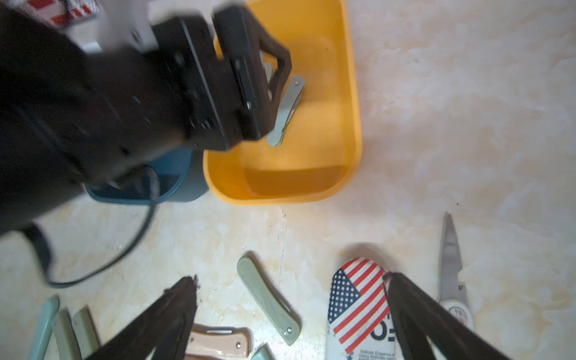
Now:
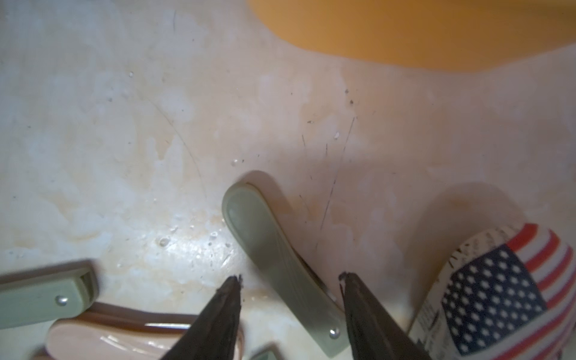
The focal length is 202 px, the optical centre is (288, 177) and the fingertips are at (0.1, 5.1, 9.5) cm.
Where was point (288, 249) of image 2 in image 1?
[263, 285]
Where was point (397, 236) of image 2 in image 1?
[316, 274]
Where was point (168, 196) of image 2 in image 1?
[218, 266]
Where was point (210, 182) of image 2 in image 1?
[233, 257]
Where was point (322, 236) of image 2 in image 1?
[281, 278]
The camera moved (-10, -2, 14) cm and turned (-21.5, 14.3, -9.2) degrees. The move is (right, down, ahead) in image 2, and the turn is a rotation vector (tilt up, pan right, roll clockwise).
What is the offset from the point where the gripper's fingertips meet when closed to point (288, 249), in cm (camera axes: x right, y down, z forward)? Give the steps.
Match in image 1: (263, 285)
Lens distortion: small
Without the rotation = (263, 285) rotated by (21.5, -14.3, 9.2) degrees = (204, 196)
Parallax in x = 204 - 288 = -84 px
Pixels from centre = 204 - 288 = -84 px
Depth = (focal length × move right - pixels from centre × move ahead) / parallax = (202 × (-10) - (-84) × 14) / (-84) = (-2020 - (-1176)) / (-84) = -844 / (-84) = 10.0 cm
Right of the camera ≈ 0.0 cm
Down from the camera ≈ 3.3 cm
Offset = (right, down, depth) - fingertips = (0.0, 3.3, 10.0) - (0.1, 5.1, 9.5) = (-0.1, -1.8, 0.5) cm
If I closed now, would that point be between the fingertips? maybe
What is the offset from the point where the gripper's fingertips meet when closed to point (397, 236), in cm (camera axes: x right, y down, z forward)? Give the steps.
Match in image 1: (316, 274)
Lens distortion: small
Without the rotation = (316, 274) rotated by (21.5, -14.3, 9.2) degrees = (256, 191)
Parallax in x = 256 - 397 = -141 px
Pixels from centre = 256 - 288 = -32 px
Depth = (focal length × move right - pixels from centre × move ahead) / parallax = (202 × (-10) - (-32) × 14) / (-141) = (-2020 - (-448)) / (-141) = -1572 / (-141) = 11.1 cm
Right of the camera ≈ 6.0 cm
Down from the camera ≈ 3.0 cm
Offset = (right, down, depth) - fingertips = (6.0, 3.0, 11.1) - (0.1, 5.1, 9.5) = (5.9, -2.1, 1.6) cm
If I closed now, would that point be between the fingertips? no
